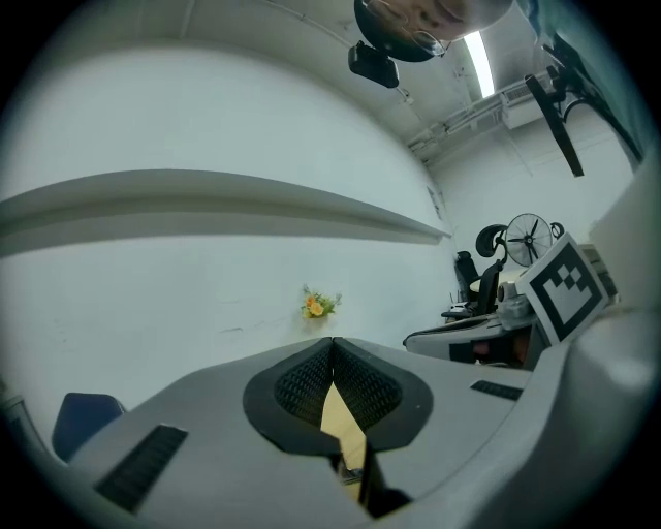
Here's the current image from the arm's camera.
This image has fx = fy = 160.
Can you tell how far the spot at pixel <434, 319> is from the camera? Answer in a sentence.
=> The range from the camera to the spot at pixel <434, 319> is 145.8 cm.
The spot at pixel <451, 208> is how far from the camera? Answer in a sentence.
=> From where the picture was taken, the spot at pixel <451, 208> is about 249.8 cm away.
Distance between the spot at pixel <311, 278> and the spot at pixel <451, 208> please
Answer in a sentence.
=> The straight-line distance between the spot at pixel <311, 278> and the spot at pixel <451, 208> is 324.6 cm.
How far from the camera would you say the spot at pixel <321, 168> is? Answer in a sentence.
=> The range from the camera to the spot at pixel <321, 168> is 65.9 cm.
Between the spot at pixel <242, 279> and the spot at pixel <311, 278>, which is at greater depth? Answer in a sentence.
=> Measured from the camera, the farther of the spot at pixel <242, 279> and the spot at pixel <311, 278> is the spot at pixel <311, 278>.
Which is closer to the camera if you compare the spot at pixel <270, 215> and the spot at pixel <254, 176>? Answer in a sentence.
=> When the spot at pixel <270, 215> and the spot at pixel <254, 176> are compared by distance to the camera, the closer is the spot at pixel <254, 176>.
